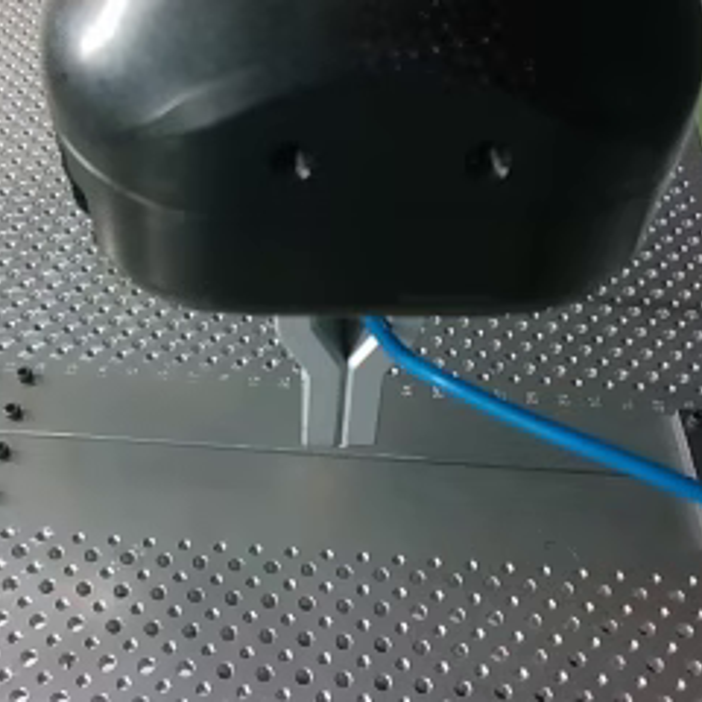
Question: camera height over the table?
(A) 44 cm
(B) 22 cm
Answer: (A)

